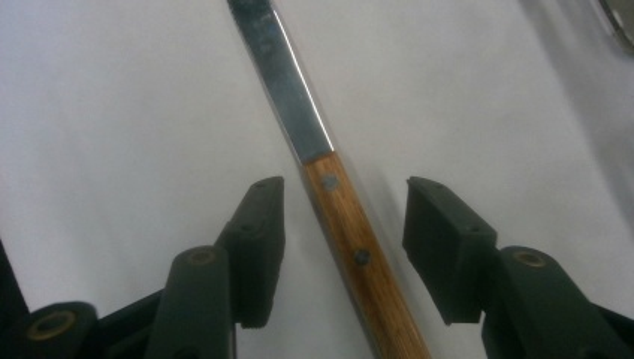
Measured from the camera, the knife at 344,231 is 112 mm away.
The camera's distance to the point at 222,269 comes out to 63 mm.
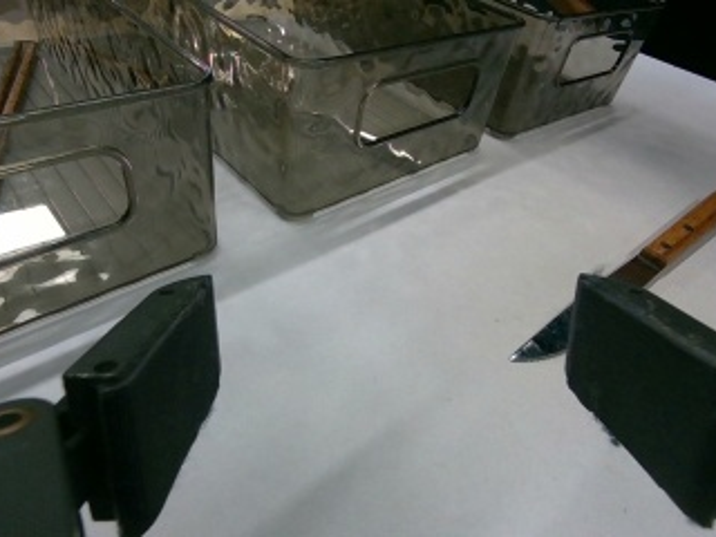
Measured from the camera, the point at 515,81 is 300 mm away.
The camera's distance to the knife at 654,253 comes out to 238 mm.
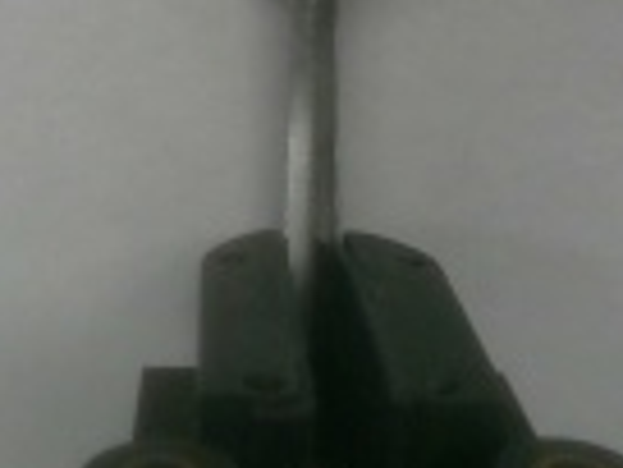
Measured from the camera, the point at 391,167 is 116 mm away.
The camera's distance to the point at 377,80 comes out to 116 mm.
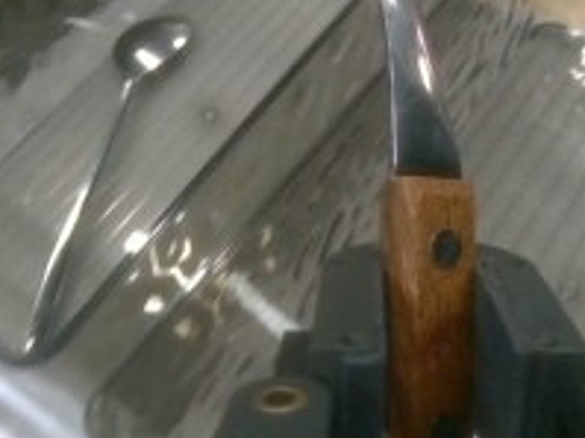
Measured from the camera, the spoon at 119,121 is 312 mm away.
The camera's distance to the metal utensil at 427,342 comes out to 82 mm.
